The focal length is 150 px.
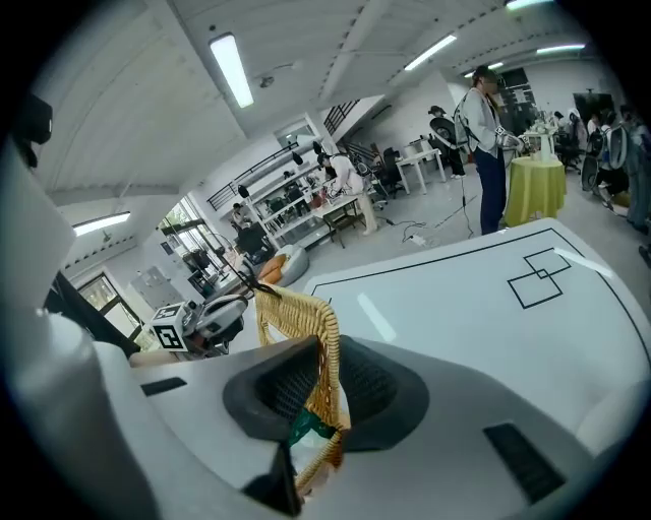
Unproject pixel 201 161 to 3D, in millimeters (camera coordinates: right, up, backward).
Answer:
(-2753, 2148, -2417)

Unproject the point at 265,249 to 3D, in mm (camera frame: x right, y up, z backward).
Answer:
(-1373, 247, -3214)

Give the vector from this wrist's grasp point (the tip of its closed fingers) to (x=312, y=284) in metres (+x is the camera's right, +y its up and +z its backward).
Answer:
(-0.047, -0.031, -0.413)

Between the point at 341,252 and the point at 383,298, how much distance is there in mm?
2183

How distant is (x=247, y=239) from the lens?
319.3cm

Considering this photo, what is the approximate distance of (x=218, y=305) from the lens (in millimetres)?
270

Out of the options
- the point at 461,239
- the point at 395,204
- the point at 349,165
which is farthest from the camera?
the point at 395,204

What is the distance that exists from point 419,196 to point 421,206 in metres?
0.584

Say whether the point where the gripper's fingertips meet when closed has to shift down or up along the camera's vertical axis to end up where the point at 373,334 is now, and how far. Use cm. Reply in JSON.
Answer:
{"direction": "down", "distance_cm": 9.1}

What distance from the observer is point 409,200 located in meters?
2.839

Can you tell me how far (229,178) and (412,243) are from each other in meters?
8.661

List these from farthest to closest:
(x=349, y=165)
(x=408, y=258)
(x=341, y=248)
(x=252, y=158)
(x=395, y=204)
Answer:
1. (x=252, y=158)
2. (x=395, y=204)
3. (x=341, y=248)
4. (x=349, y=165)
5. (x=408, y=258)

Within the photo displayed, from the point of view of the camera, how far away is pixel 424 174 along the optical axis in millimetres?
3762

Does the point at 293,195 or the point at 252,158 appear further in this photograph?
the point at 252,158

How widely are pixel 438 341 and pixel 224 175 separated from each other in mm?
9316

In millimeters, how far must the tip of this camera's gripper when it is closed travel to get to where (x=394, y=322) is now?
224

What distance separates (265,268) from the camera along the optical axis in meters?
2.587

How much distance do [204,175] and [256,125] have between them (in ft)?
5.421

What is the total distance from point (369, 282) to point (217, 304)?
0.361 meters

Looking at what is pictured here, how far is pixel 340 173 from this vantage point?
1.983 metres

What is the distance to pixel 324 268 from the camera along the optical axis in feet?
7.688

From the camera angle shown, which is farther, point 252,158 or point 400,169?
point 252,158

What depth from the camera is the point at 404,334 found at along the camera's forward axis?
0.801 ft

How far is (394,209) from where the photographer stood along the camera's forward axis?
2.854 meters

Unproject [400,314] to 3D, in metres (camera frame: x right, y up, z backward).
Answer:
(0.142, -0.107, -0.280)

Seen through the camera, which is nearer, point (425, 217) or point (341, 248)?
point (425, 217)

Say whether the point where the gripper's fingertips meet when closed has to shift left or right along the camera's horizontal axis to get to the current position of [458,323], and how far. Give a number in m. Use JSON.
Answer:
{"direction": "right", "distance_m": 0.226}
